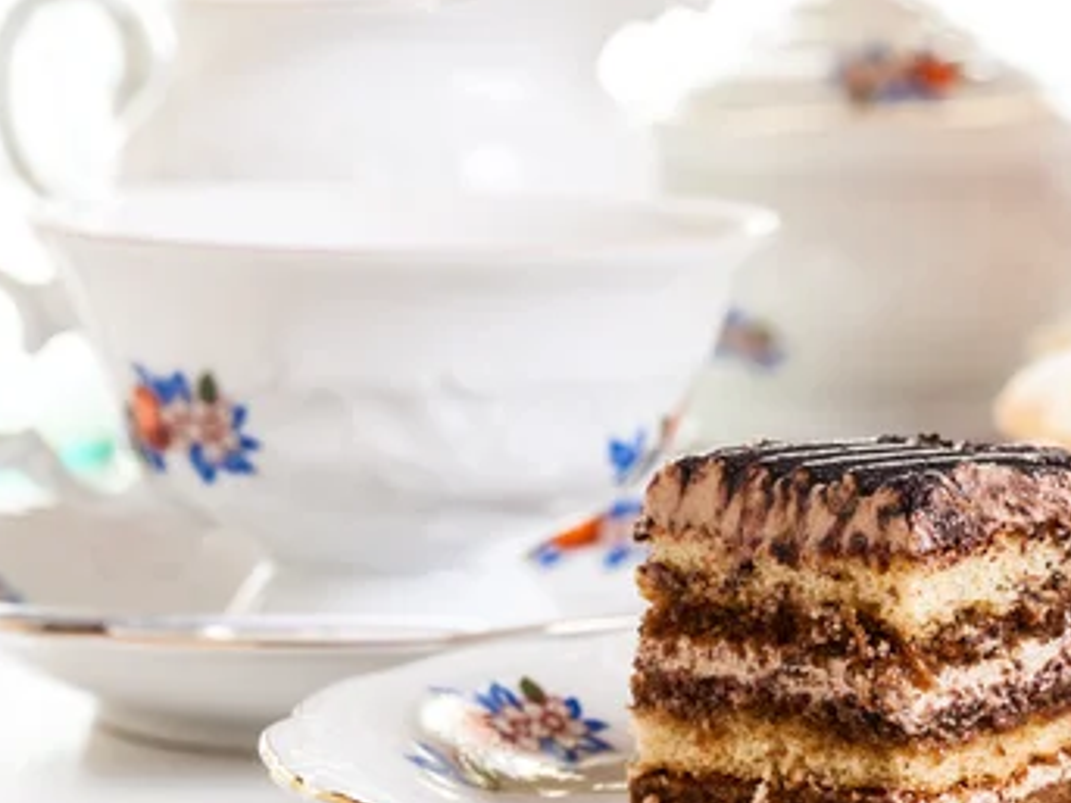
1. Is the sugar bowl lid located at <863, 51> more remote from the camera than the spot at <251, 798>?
Yes
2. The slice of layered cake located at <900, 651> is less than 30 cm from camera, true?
No
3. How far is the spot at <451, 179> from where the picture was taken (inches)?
27.9 in
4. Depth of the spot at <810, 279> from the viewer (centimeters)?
84.3 cm
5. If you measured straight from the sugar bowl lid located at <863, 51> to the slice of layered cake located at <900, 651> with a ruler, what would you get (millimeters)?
333 mm
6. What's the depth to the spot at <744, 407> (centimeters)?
86.8 cm
